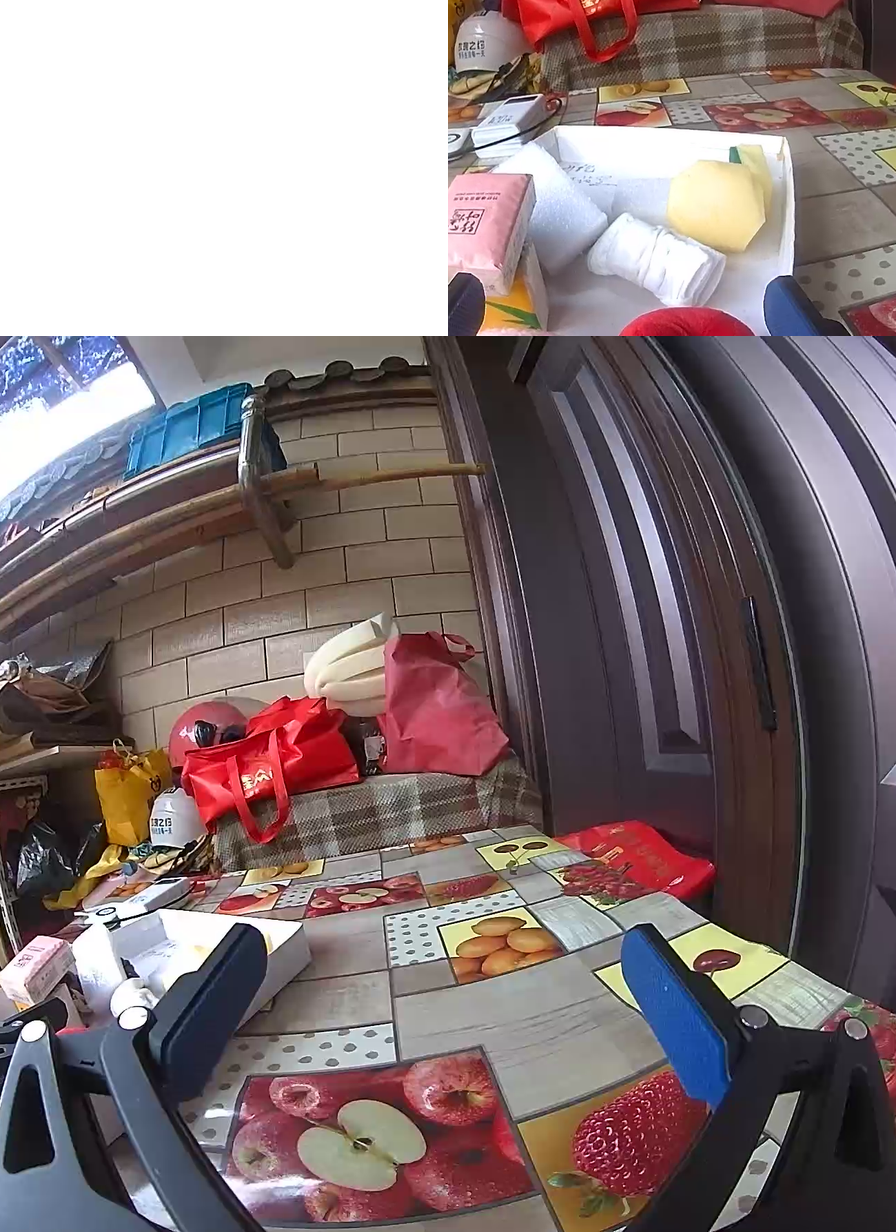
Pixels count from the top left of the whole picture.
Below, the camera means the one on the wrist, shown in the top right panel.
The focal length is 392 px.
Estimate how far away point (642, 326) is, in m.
0.152
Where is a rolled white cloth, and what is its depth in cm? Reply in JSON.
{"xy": [658, 261], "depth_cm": 22.2}
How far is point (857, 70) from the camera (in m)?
0.667
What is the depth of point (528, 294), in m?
0.198
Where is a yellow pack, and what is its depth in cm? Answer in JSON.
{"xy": [518, 304], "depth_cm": 19.9}
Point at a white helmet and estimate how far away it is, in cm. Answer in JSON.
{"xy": [486, 38], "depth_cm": 87.6}
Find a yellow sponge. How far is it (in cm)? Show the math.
Position in the image: (718, 205)
Edges: (667, 201), (764, 211)
Size in the image = √((764 − 667)² + (211 − 201)²) = 98 px
Real size ≈ 6.7 cm
Depth = focal length × real size / size in the image = 392 × 6.7 / 98 = 26.8 cm
